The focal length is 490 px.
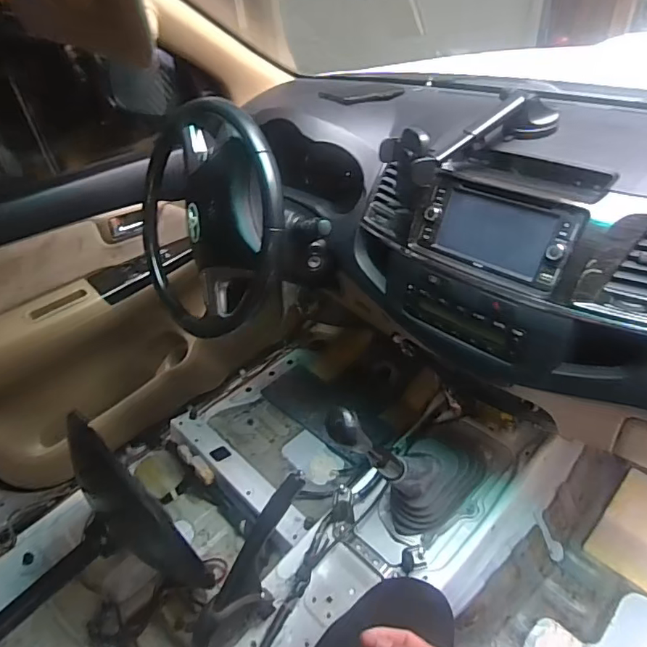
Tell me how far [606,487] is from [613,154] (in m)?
0.716

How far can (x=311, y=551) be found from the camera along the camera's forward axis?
85.5 cm

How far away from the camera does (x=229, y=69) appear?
102.4 centimetres

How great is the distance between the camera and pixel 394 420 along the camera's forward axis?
1243mm

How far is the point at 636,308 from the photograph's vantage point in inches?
21.72

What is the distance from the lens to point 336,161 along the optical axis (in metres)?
0.984

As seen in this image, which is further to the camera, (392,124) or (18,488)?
(18,488)

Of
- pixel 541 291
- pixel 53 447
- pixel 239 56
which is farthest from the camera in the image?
pixel 53 447

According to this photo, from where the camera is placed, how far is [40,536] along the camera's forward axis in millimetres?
1123

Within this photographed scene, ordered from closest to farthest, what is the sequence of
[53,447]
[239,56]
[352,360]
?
[239,56], [53,447], [352,360]

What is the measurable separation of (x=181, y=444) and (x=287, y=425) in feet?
0.882

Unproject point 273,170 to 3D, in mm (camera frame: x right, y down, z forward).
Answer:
(-69, -212, 685)

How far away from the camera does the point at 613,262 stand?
55.9 cm

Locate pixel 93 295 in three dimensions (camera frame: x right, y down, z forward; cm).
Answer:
(-48.2, -5.8, 102.4)

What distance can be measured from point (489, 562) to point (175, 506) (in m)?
0.677

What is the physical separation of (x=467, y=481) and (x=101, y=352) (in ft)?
2.950

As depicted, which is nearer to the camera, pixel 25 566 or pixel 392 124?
pixel 392 124

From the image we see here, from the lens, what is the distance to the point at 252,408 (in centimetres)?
135.2

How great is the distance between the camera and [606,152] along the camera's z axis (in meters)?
0.638

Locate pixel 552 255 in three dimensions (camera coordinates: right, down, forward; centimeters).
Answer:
(27.2, -8.0, 59.0)

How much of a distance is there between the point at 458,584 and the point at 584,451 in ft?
1.304

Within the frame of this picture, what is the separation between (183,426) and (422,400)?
59.8 cm

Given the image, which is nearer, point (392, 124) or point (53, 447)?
point (392, 124)
